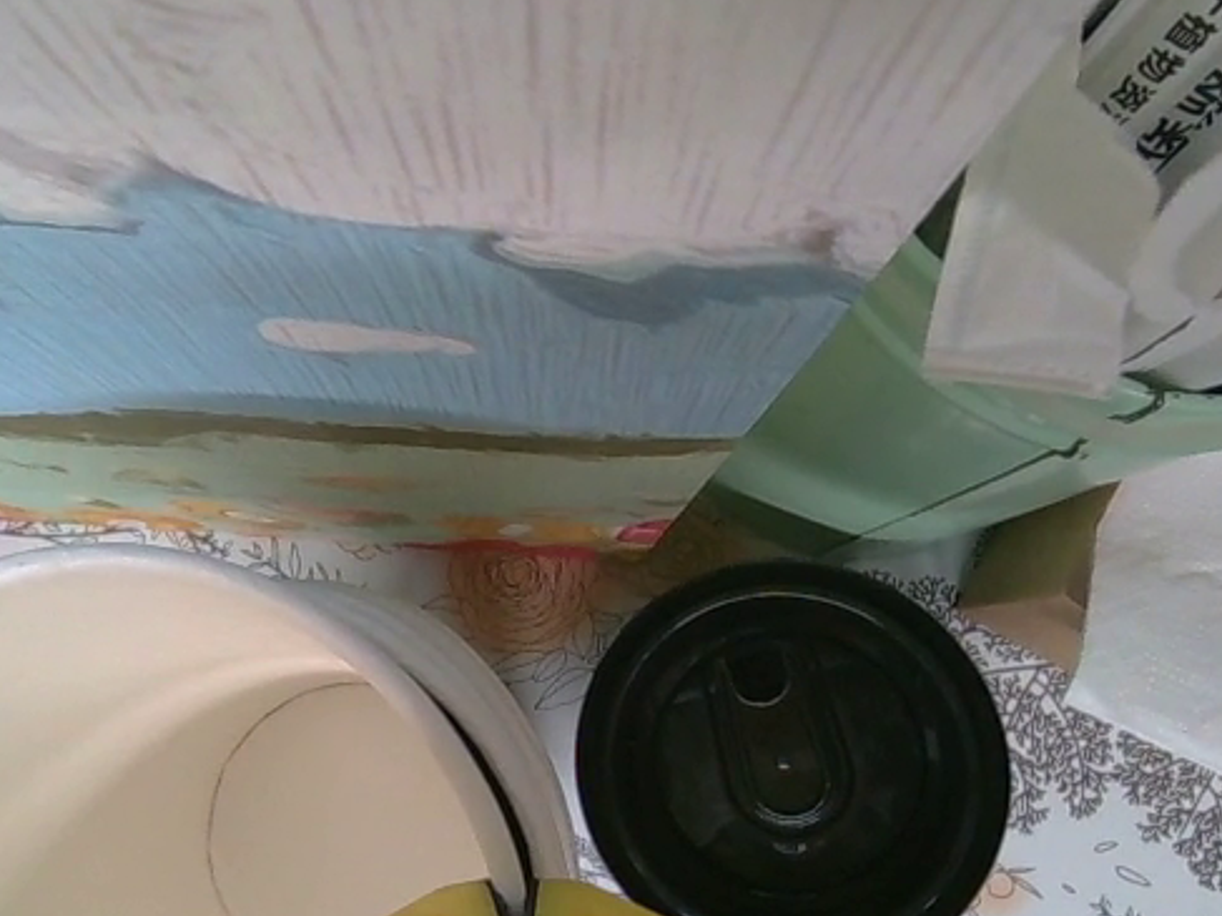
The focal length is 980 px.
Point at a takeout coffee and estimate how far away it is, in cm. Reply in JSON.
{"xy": [791, 764], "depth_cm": 23.5}
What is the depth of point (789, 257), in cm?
7.1
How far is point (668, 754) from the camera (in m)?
0.240
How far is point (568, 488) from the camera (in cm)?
16.8
